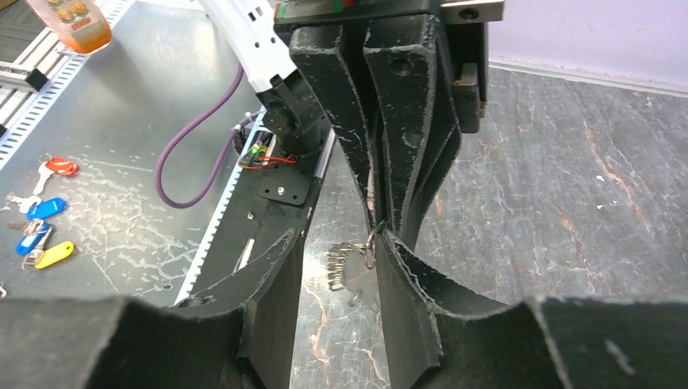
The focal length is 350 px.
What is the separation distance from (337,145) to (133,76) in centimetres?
37.4

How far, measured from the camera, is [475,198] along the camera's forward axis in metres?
0.481

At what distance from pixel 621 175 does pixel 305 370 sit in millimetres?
502

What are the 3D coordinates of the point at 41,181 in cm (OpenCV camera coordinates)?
(-43.2, -2.1, 49.9)

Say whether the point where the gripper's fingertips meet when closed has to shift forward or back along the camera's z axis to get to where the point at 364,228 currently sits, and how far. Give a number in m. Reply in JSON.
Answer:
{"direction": "forward", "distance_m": 0.315}

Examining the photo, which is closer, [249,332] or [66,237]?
[249,332]

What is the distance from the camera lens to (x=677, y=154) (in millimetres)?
507

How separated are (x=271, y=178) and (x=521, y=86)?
42.8 centimetres

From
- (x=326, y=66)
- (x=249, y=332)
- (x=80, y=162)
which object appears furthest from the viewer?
(x=80, y=162)

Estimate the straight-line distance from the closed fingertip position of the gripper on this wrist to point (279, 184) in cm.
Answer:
34.7

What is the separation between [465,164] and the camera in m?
0.505

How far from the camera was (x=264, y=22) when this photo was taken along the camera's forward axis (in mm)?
355

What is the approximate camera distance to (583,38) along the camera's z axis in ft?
1.951

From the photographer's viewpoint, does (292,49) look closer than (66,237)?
Yes

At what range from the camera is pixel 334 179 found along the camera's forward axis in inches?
19.63

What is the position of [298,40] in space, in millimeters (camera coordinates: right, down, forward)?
(-15, -54, 122)

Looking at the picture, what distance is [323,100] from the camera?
0.457ft

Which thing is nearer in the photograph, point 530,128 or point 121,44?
point 530,128

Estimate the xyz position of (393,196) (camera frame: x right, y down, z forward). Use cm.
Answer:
(2.3, 0.0, 15.9)

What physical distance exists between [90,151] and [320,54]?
549mm

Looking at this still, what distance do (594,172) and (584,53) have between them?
0.260 meters

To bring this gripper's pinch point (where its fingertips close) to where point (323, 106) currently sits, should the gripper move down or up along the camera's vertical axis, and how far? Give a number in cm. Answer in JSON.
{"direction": "up", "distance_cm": 5.3}

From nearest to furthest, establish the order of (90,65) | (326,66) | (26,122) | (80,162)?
(326,66), (80,162), (26,122), (90,65)

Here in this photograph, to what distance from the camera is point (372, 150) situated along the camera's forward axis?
15.2cm

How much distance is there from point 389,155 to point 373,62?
0.044 meters

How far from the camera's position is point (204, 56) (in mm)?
609

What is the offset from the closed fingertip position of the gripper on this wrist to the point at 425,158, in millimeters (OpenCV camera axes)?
(42, -35, 21)
